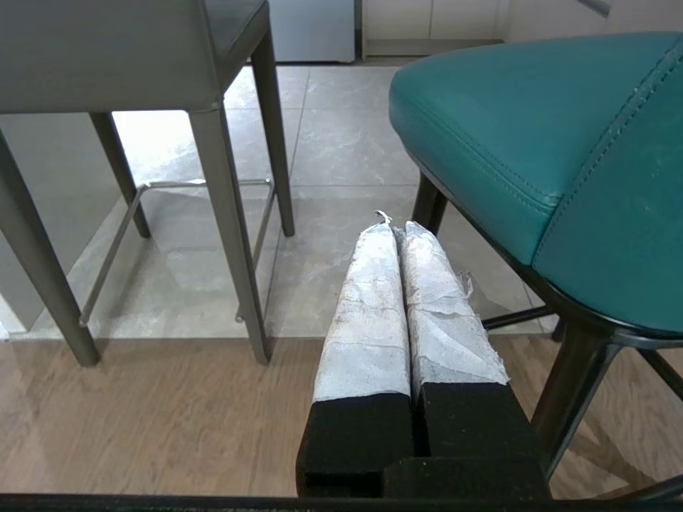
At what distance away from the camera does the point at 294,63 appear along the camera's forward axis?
7.537 ft

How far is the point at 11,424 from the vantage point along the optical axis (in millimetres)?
856

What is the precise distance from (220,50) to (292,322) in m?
0.581

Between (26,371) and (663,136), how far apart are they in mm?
1111

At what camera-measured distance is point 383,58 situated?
2321mm

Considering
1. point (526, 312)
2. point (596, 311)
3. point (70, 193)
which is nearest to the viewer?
point (596, 311)

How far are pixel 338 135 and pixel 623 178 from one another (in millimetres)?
1542

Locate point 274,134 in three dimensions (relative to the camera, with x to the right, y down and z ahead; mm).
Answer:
(-148, -272, 1046)

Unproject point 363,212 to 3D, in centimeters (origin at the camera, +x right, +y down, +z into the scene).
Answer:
(6.4, -12.4, 134.2)

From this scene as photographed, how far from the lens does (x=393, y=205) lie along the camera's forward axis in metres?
1.369

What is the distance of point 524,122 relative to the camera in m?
0.368

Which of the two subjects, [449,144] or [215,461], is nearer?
[449,144]

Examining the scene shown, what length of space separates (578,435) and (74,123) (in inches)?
53.10

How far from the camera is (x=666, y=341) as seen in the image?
0.990 ft

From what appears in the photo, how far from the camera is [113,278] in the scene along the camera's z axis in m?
1.146

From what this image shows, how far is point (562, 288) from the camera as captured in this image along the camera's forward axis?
31.3cm

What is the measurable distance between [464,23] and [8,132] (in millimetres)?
2009

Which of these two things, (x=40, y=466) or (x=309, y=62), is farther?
(x=309, y=62)

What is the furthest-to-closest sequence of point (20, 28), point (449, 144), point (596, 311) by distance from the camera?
point (20, 28)
point (449, 144)
point (596, 311)

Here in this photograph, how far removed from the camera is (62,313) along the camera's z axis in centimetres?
83.9

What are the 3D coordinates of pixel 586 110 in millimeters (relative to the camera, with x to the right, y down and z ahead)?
(205, -121, 379)

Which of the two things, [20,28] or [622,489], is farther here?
[622,489]

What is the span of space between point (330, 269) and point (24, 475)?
714mm
